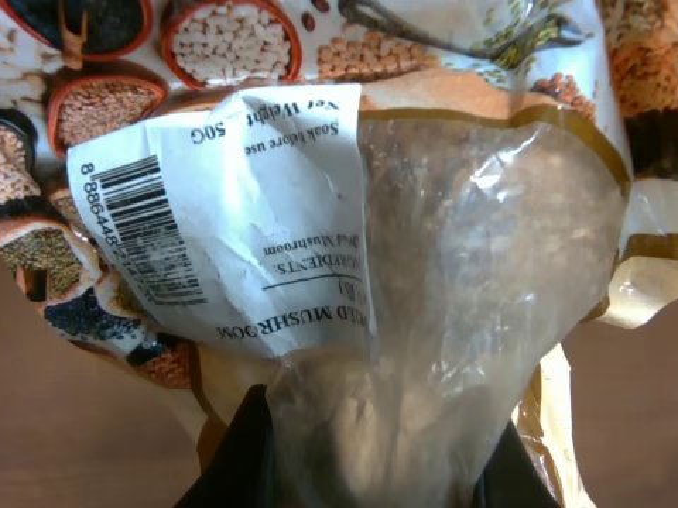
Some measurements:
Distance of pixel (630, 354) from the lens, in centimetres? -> 60.7 centimetres or so.
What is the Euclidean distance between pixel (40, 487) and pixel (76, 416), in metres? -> Close to 0.066 metres.
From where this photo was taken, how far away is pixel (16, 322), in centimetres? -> Looks like 48.0 centimetres.
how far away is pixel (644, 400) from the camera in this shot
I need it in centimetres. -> The depth is 58.7 centimetres.
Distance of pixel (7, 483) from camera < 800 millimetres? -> Yep.
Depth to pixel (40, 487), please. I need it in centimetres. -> Estimated at 43.3 centimetres.
